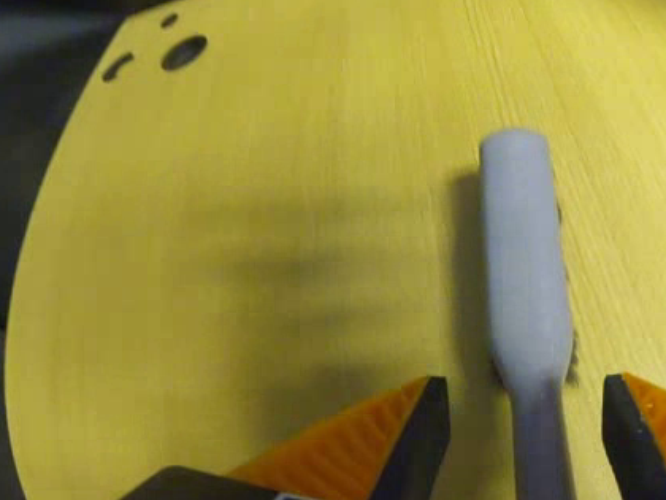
Between the yellow desktop at pixel (276, 211) and the spot at pixel (620, 264), the greater distance from the camera belongs to the yellow desktop at pixel (276, 211).
Between the spot at pixel (265, 57) and the broom at pixel (528, 275), the greater distance from the camera belongs to the spot at pixel (265, 57).
Between the spot at pixel (140, 245) and the spot at pixel (519, 84), the greater distance from the camera belongs to the spot at pixel (140, 245).
Between the spot at pixel (340, 170) and the spot at pixel (297, 86), the greater distance from the camera belongs to the spot at pixel (297, 86).
